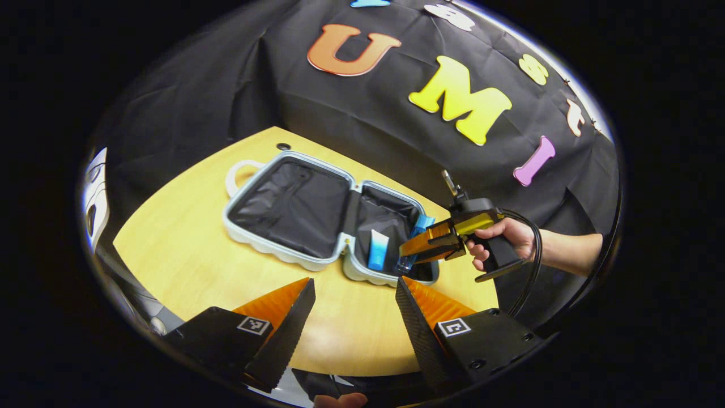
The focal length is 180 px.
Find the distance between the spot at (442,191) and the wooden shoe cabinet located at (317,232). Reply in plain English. I'd need a view that shows the wooden shoe cabinet, and this one doesn't.
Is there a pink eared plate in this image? No.
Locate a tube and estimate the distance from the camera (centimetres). (378,249), 38.2 centimeters
